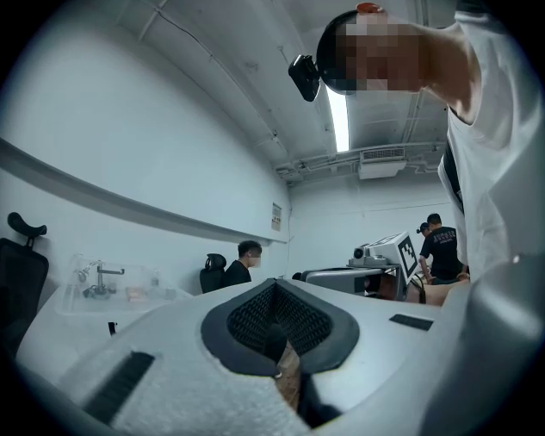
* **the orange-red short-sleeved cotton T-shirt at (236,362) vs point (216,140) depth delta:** not visible
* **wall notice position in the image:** (277,217)
